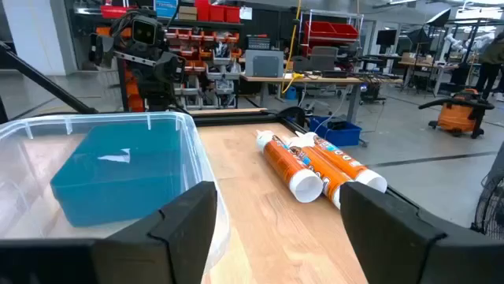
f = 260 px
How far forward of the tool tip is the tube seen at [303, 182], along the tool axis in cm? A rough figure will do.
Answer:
26
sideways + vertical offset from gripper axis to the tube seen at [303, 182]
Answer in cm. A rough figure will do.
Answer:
right by 7; down by 14
